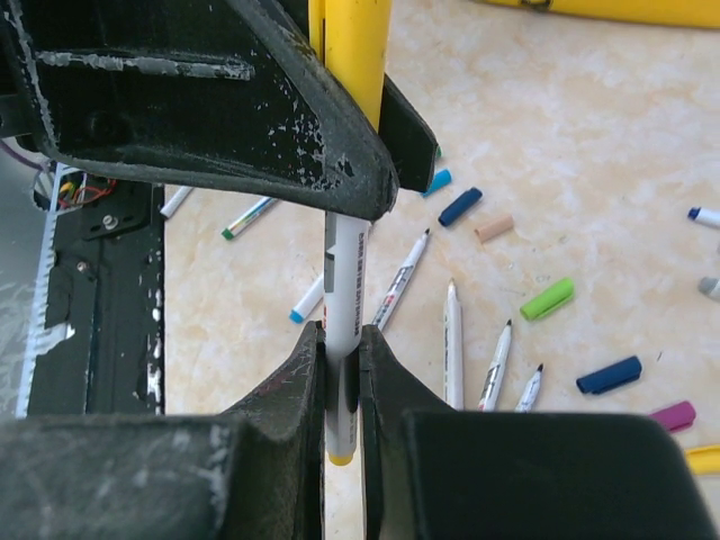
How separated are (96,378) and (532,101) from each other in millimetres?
460

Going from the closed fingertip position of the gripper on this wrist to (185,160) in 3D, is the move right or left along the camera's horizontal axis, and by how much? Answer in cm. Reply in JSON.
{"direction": "left", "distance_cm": 3.6}

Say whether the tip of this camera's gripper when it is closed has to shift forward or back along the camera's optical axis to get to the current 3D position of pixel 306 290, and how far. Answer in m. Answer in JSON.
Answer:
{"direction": "forward", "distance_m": 0.219}

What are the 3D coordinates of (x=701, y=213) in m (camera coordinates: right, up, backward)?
(0.255, 0.045, -0.325)

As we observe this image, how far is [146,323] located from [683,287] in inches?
16.73

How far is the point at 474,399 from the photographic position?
30.6 cm

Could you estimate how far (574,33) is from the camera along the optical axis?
441 millimetres

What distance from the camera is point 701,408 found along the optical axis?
10.92 inches

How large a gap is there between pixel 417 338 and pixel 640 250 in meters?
0.181

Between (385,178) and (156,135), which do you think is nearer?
(385,178)

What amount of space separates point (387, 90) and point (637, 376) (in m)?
0.284

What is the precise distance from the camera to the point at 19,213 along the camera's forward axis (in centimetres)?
47.2

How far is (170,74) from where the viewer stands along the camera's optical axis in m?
0.087

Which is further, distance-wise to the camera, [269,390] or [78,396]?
[78,396]

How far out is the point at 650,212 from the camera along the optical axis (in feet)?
1.121

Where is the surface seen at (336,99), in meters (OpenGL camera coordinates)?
(-0.004, 0.031, -0.078)

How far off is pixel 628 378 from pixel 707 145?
0.714 ft

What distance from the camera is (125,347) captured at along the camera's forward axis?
0.375 meters

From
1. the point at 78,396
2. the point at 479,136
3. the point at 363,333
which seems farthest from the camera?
the point at 479,136

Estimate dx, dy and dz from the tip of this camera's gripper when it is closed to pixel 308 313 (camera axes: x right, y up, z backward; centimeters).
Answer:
(-3.7, -1.2, -20.7)

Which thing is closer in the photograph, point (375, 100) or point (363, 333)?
point (375, 100)

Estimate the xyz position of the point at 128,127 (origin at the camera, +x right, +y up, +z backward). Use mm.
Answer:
(-56, 35, -105)

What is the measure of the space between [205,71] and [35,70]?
0.037 meters

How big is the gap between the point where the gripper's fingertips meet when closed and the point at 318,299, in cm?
21.4

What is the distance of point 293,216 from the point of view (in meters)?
0.405

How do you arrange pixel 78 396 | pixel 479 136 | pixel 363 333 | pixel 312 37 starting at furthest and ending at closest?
pixel 479 136
pixel 78 396
pixel 363 333
pixel 312 37

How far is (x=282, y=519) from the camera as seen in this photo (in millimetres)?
58
